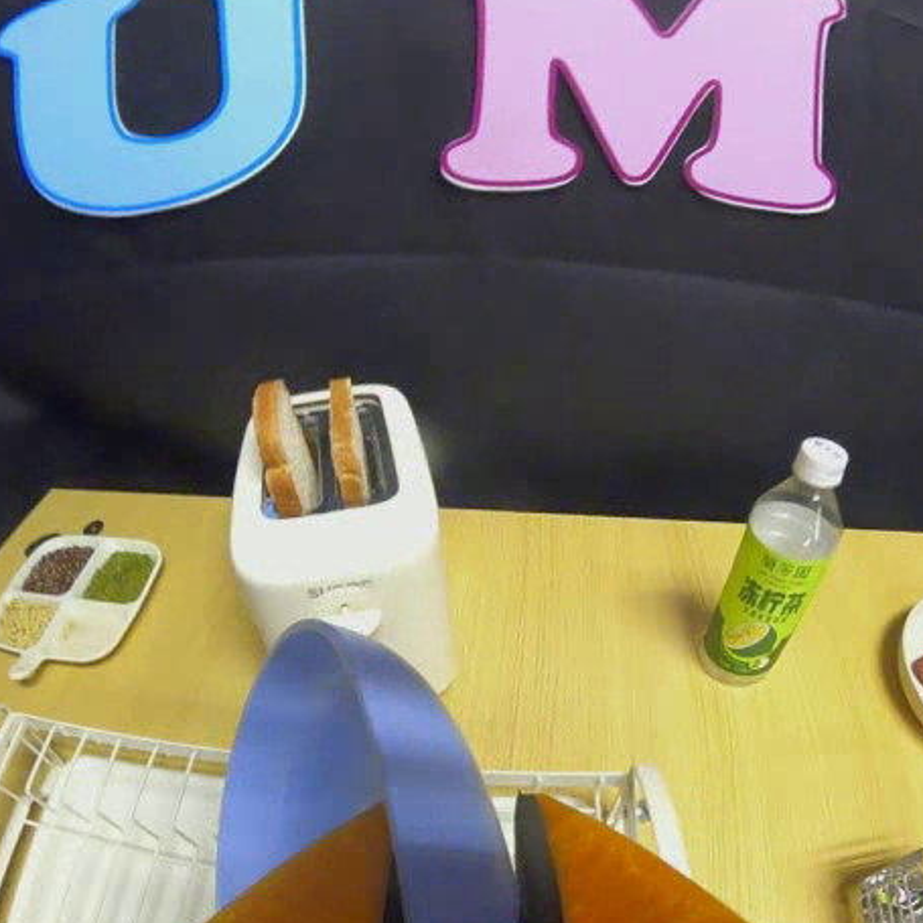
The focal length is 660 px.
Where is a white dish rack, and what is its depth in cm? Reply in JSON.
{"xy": [80, 848], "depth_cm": 32.3}
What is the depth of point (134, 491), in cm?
66.5
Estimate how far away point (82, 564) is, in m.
0.52
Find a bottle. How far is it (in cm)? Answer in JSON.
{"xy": [792, 534], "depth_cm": 36.7}
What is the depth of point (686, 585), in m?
0.55
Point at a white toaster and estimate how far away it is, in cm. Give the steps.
Location: (341, 564)
Edge pixels: (231, 556), (439, 533)
Size in pixels = sqrt((439 - 231)**2 + (556 - 533)**2) = 209 px
True size ~ 11.3 cm
Depth = focal length * true size / size in pixels = 660 * 11.3 / 209 = 35.7 cm
